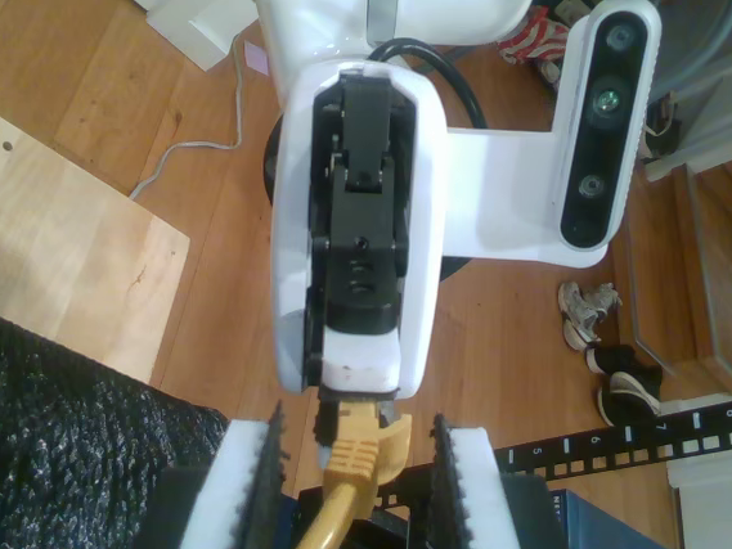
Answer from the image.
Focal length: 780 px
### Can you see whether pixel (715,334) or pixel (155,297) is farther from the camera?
Pixel (715,334).

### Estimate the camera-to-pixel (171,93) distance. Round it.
212 cm.

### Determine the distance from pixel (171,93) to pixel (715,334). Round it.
297 cm.

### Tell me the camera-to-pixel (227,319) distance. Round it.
201 cm.

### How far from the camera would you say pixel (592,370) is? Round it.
359 cm.

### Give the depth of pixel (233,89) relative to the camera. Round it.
232 cm.

